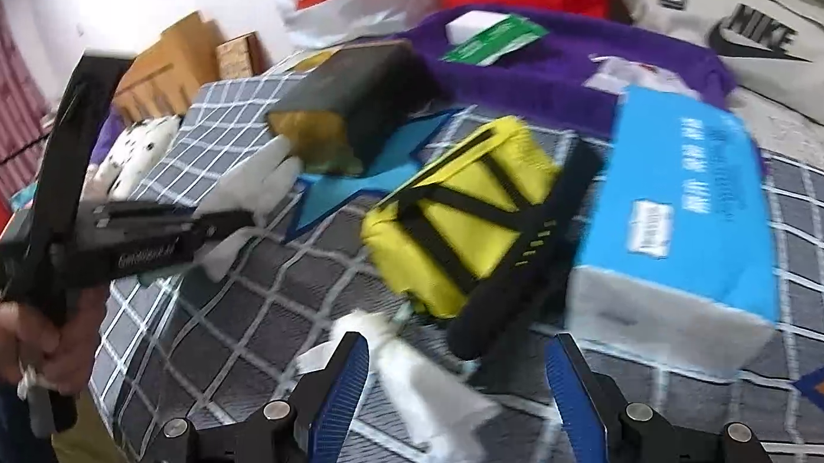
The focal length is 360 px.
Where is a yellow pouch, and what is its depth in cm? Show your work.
Location: (435, 237)
Endpoints: (386, 283), (548, 156)
Size in pixels = sqrt((548 - 386)**2 + (283 - 156)**2) = 206 px
Real size ~ 10.7 cm
Depth = focal length * real size / size in pixels = 360 * 10.7 / 206 = 18.7 cm
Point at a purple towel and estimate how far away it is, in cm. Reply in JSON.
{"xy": [539, 81], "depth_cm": 24.8}
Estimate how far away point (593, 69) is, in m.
0.322
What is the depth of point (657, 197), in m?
0.133
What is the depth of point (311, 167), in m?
0.267
